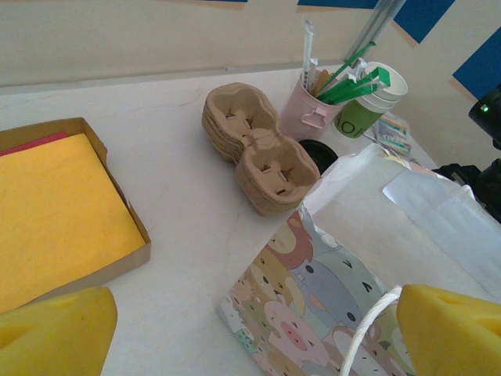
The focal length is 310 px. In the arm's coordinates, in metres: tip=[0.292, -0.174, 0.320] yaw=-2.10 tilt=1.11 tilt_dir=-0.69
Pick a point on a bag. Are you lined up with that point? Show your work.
Bag: at (329, 274)
Spot straight below the gripper: below the image
Gap right in the image ≈ 0.068 m
Gap up in the image ≈ 0.040 m
Image right, in the arm's axes = (cos(yaw), sin(yaw)) = (cos(-2.10), sin(-2.10)) = (-0.505, -0.863)
Image up, in the arm's axes = (-sin(yaw), cos(yaw)) = (0.863, -0.505)
Move = gap right * image right + gap up * image up = 0.068 * (-0.505, -0.863) + 0.040 * (0.863, -0.505) = (0.000, -0.079) m
Target = tip + move = (0.292, -0.174) + (0.000, -0.079) = (0.292, -0.253) m
Distance to move = sqrt(0.000^2 + (-0.079)^2) = 0.079 m
Lined up (within 0.02 m)? 0.079 >= 0.02, so no
